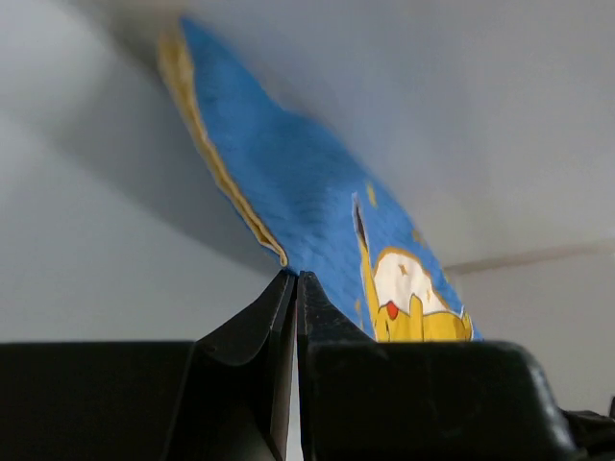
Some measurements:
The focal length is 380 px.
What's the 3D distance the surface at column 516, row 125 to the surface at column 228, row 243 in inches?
15.9 inches

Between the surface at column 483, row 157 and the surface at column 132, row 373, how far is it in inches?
23.8 inches

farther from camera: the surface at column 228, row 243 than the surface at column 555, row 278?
no

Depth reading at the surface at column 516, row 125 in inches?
19.4 inches

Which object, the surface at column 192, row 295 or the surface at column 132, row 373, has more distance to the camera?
the surface at column 192, row 295

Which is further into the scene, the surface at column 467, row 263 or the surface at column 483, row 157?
the surface at column 467, row 263

